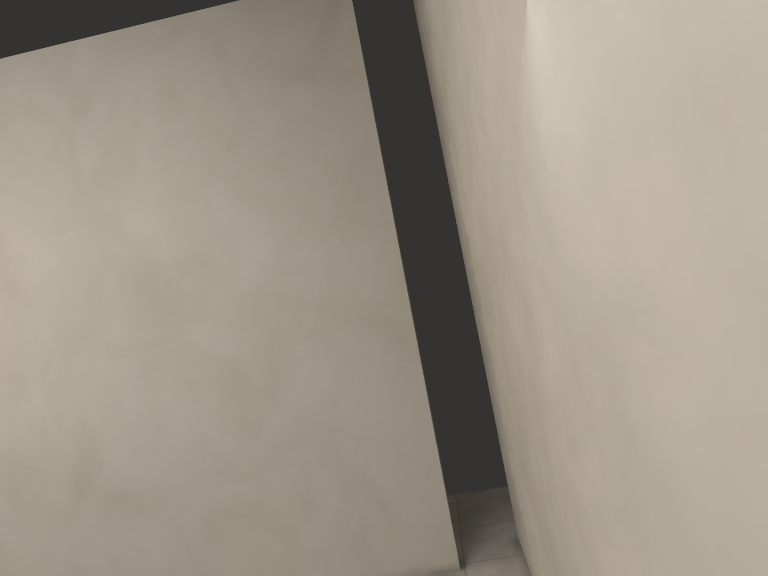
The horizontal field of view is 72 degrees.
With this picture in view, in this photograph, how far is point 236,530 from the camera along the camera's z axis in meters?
2.151

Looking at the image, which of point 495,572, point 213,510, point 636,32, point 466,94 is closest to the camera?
point 636,32

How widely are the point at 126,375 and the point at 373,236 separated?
1.190 metres

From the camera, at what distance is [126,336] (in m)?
2.216

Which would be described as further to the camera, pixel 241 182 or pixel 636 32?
pixel 241 182

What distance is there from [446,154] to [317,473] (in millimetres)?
1398

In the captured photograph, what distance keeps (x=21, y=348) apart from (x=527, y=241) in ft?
7.512

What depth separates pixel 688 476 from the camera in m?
0.418

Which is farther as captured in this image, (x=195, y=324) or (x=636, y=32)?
(x=195, y=324)

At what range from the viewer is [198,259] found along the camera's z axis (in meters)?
2.196

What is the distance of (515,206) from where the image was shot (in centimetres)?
91.3

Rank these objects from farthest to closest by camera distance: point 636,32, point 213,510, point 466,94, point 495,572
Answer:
1. point 213,510
2. point 495,572
3. point 466,94
4. point 636,32

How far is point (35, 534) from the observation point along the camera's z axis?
222.8 centimetres

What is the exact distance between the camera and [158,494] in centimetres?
218.5

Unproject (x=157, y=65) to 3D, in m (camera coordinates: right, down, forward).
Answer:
(-0.961, -0.944, 2.236)

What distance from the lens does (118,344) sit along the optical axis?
221.8cm

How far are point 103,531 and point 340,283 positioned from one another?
143.8 cm

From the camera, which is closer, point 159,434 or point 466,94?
point 466,94

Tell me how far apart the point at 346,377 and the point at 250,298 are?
51.2 centimetres

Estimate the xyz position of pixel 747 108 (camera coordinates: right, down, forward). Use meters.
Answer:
(0.182, -0.090, 0.264)

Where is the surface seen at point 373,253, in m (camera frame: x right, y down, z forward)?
(-0.042, -0.140, 2.131)

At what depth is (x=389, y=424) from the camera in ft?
6.912

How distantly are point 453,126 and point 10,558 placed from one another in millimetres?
2517
